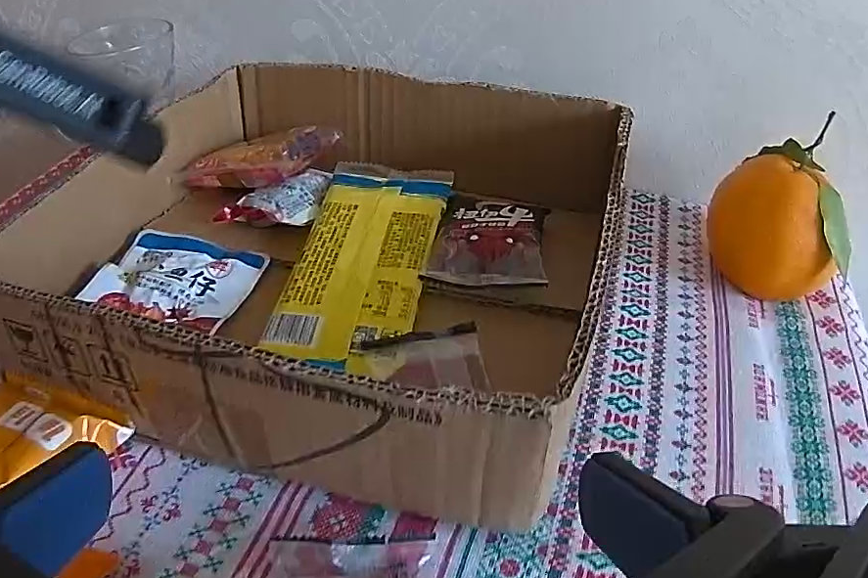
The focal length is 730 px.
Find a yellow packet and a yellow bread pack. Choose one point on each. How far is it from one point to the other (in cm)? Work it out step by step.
Yellow packet: at (352, 287), depth: about 33.3 cm
Yellow bread pack: at (21, 423), depth: about 26.1 cm
Gap in the image plane: about 14.0 cm
Depth gap = 33.3 - 26.1 = 7.2 cm
Distance = sqrt(gap in the image plane^2 + depth gap^2) = sqrt(14.0^2 + 7.2^2) = 15.7 cm
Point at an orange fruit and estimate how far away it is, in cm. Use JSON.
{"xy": [771, 211], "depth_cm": 33.5}
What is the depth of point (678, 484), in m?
0.266
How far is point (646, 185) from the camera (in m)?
0.456
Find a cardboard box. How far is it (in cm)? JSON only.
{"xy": [450, 454], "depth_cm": 22.2}
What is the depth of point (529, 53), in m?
0.436
